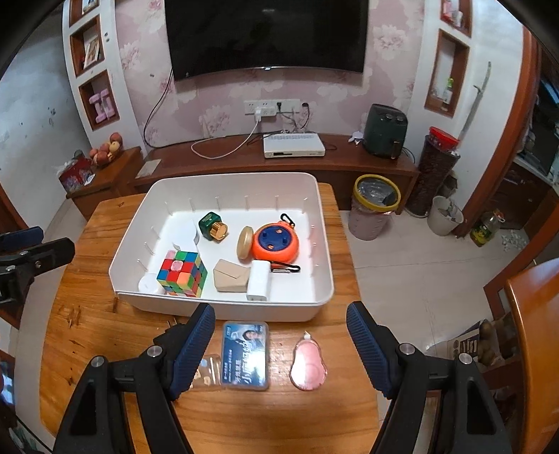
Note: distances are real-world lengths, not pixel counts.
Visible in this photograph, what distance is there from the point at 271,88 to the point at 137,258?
3.869 feet

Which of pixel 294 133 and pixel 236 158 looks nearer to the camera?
pixel 236 158

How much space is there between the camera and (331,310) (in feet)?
0.98

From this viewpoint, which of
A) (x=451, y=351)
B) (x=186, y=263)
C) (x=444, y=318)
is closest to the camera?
(x=186, y=263)

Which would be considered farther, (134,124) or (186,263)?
(134,124)

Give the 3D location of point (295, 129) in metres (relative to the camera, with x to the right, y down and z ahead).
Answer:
(0.101, -0.621, 1.298)

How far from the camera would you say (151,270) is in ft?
1.11

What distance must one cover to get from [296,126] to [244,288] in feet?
4.04

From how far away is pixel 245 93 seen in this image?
1.11 meters

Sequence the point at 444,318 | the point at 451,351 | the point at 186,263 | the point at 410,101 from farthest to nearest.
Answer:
the point at 410,101 > the point at 444,318 > the point at 451,351 > the point at 186,263

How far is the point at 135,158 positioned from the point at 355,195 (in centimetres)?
129.9

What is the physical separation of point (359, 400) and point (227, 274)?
0.856ft

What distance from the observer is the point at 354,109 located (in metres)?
1.19

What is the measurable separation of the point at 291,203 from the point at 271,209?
4.1 cm

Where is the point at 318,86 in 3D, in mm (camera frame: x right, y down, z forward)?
(225, -830, 1090)

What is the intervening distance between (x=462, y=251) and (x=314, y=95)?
4.638 feet

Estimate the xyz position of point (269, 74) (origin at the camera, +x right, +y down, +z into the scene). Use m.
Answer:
(-0.056, -0.868, 1.030)

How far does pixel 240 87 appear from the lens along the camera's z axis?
3.540ft

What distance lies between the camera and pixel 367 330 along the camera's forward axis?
8.3 centimetres

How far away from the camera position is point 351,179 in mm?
1139

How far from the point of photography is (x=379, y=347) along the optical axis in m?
0.07

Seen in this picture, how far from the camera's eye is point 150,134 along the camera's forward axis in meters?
1.23

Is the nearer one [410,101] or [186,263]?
[186,263]
